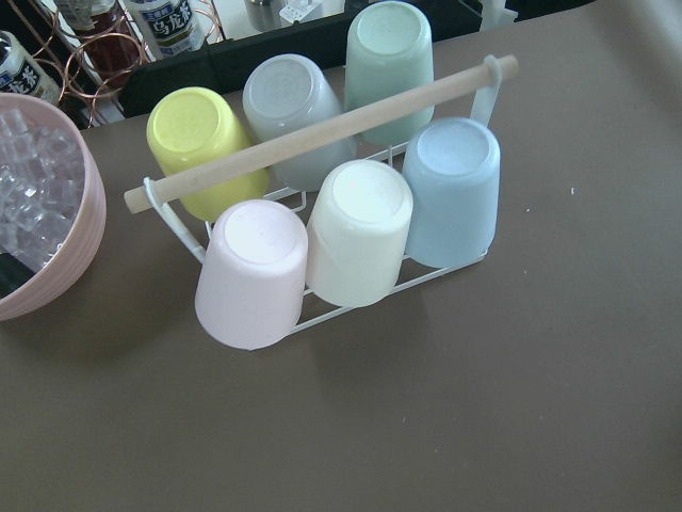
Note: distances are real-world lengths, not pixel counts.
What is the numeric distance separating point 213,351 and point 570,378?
30.0 centimetres

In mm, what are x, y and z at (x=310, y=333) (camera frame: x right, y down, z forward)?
(-27, 65, 431)

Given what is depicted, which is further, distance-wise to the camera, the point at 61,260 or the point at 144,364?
the point at 144,364

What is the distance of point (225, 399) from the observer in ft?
1.362

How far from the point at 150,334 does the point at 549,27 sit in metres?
0.510

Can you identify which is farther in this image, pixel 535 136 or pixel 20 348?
pixel 535 136

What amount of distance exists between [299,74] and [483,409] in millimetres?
292

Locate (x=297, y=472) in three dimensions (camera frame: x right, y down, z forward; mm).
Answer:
(-35, 169, 393)

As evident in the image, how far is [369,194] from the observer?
295mm

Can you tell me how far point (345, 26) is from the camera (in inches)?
19.83

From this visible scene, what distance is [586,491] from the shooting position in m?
0.378

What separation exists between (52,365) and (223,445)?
16.9 cm

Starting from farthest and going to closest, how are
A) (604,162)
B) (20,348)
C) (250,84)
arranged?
(604,162), (20,348), (250,84)

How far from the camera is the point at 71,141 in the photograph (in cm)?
41.4

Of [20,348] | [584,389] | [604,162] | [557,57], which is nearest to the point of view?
[584,389]

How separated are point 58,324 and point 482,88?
404 mm

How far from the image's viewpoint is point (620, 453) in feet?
1.265

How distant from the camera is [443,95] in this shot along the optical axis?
0.307 m

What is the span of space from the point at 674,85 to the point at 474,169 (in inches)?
13.61

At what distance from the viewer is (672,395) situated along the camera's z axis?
0.398m

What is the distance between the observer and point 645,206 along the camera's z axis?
0.455 meters

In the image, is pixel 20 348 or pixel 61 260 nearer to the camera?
pixel 61 260

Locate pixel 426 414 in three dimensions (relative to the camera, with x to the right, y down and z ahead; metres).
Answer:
(0.069, 0.126, 0.403)
